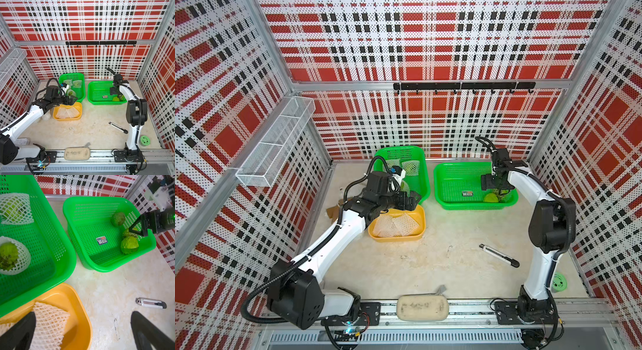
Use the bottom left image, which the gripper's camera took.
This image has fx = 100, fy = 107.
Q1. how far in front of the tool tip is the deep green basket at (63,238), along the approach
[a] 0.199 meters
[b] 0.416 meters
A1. a

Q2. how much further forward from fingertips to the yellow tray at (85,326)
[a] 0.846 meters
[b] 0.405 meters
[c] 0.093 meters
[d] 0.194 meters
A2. c

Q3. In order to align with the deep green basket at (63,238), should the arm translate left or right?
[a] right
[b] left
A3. b

